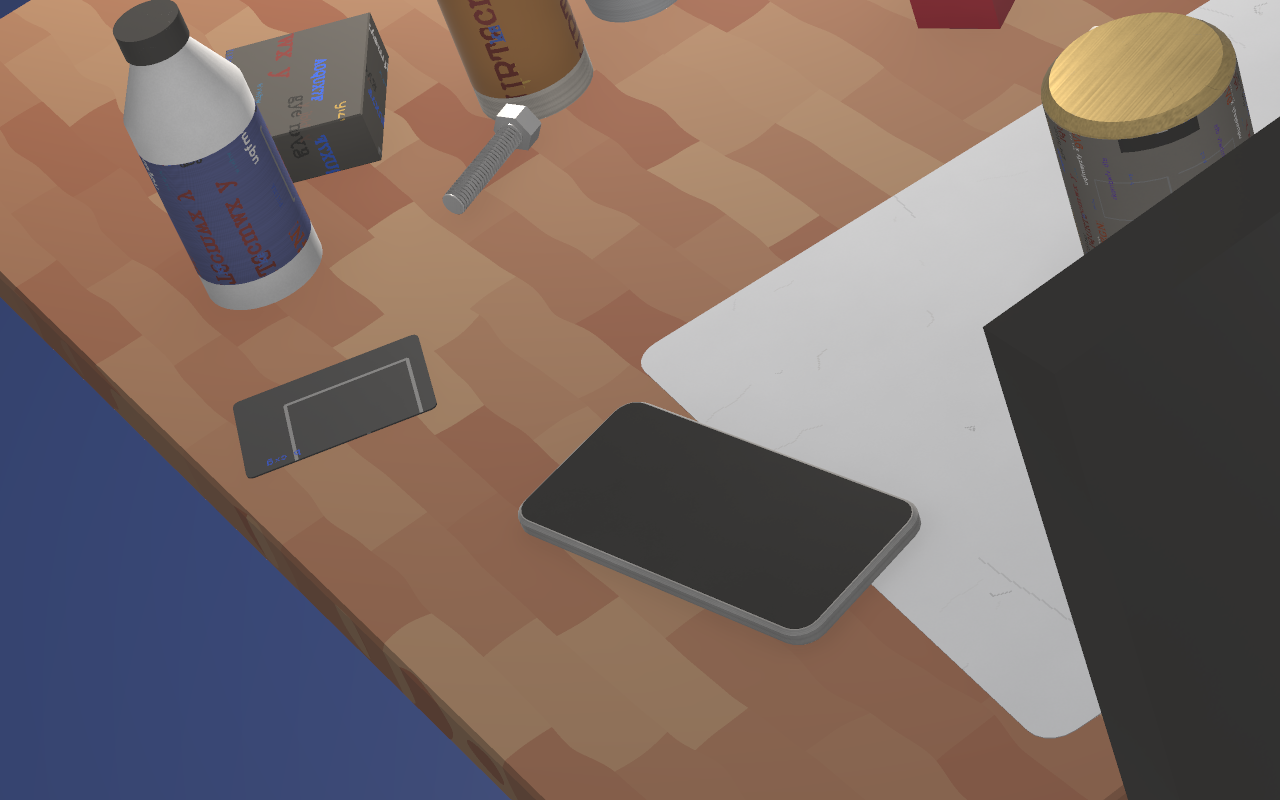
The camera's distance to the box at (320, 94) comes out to 1.58 m.
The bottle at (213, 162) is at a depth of 1.46 m.
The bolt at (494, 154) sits 1.52 m from the camera.
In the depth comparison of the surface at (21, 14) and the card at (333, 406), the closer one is the card at (333, 406).
